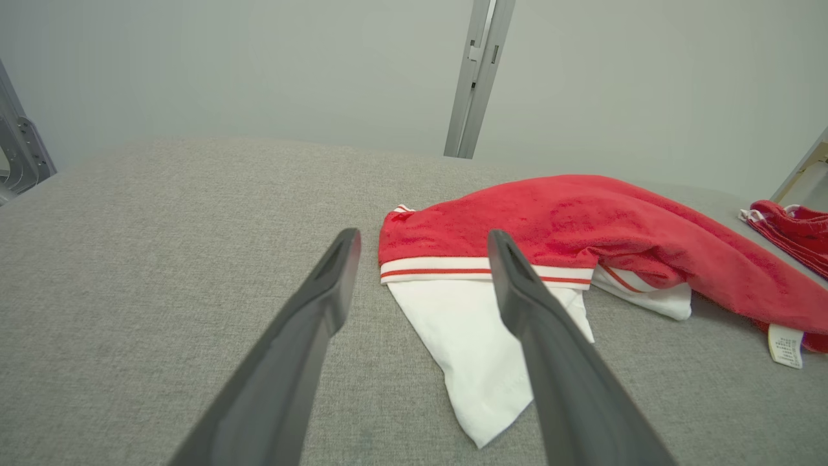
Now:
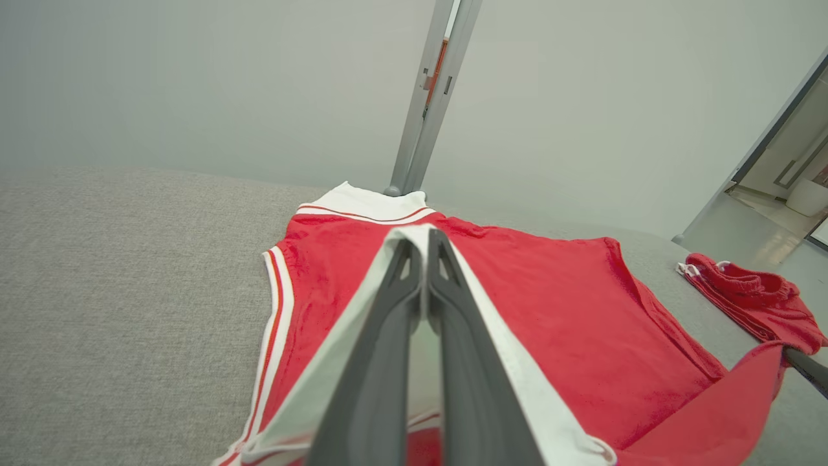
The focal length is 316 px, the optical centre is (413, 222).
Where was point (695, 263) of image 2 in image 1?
[761, 209]
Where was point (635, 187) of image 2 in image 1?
[707, 149]
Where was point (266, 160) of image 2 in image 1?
[333, 138]
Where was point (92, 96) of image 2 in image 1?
[196, 91]
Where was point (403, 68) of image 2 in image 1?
[452, 42]
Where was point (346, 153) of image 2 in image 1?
[401, 127]
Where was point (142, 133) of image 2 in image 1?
[235, 120]
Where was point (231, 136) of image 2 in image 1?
[304, 119]
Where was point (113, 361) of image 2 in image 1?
[237, 239]
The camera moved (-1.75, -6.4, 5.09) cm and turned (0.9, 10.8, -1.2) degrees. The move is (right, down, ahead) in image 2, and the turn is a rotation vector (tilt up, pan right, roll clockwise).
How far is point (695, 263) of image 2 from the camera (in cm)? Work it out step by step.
In image 1: (761, 209)
Lens distortion: too large to triangulate
Depth ~ 47.1 cm
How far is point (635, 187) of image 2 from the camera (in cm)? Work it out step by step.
In image 1: (707, 149)
Lens distortion: too large to triangulate
Depth ~ 89.4 cm
